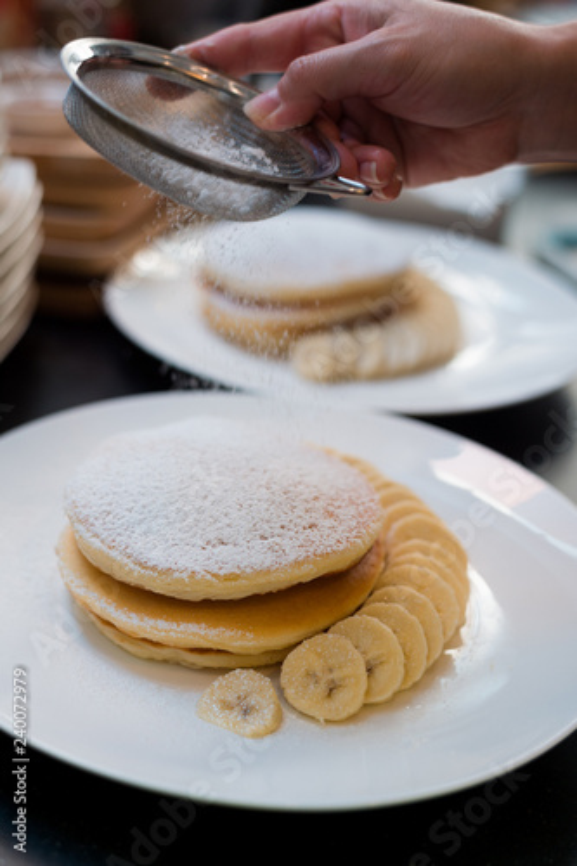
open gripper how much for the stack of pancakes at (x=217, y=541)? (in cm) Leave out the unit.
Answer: 12
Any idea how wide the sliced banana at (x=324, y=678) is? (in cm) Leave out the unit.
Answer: 3
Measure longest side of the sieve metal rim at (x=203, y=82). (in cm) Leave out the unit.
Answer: 13
